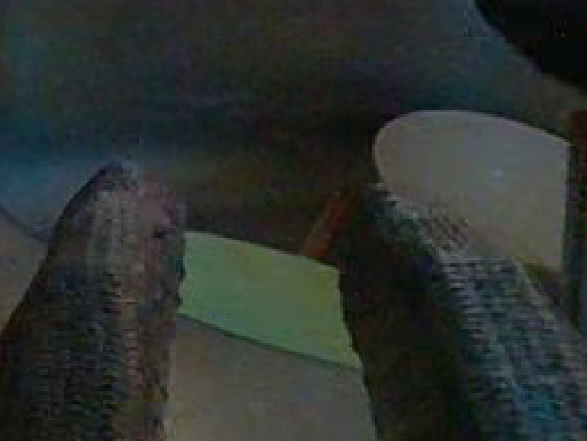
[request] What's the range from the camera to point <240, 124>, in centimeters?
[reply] 57.5 centimetres
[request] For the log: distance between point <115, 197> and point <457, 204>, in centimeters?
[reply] 47.9 centimetres
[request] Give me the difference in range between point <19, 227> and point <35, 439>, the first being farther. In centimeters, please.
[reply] 13.4 centimetres
